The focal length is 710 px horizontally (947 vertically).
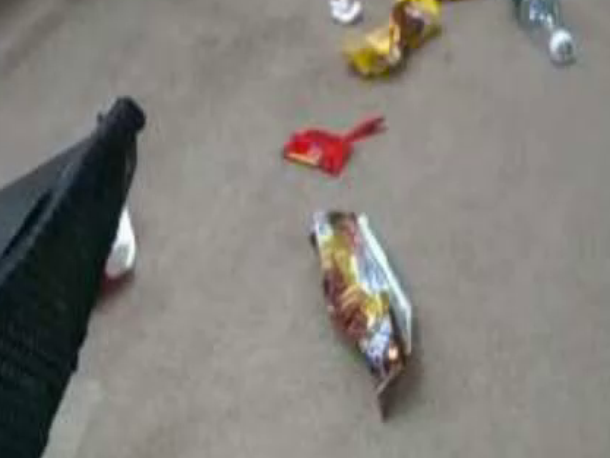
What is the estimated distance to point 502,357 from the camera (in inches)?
24.42

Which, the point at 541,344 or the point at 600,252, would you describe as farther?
the point at 600,252

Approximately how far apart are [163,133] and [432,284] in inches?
14.51

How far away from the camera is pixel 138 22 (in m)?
1.056

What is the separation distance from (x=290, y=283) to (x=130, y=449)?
0.185m

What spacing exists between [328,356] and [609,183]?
1.198 feet

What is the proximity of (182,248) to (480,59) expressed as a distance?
45.6cm

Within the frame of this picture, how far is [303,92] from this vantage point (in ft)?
2.997

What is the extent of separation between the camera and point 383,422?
0.589 metres

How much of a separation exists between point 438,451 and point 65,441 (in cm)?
29.8

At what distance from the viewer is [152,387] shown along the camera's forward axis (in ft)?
2.069

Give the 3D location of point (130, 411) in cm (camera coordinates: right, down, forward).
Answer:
(-14.0, 11.1, 61.7)

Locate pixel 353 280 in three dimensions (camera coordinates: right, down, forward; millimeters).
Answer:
(46, 34, 652)

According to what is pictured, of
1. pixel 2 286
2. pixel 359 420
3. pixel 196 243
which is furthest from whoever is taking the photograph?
pixel 196 243

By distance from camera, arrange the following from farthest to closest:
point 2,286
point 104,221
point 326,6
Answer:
point 326,6
point 104,221
point 2,286

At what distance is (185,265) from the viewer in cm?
72.3

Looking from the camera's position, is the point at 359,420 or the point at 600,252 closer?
the point at 359,420

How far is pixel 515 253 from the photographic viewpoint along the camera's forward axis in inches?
27.70

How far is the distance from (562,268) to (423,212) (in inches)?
5.93

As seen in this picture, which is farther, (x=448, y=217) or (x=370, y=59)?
(x=370, y=59)

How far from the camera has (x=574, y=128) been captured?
83.6 cm

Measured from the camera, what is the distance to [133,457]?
1.928 feet

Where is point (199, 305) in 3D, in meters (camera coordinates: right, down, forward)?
(-0.095, 0.052, 0.690)
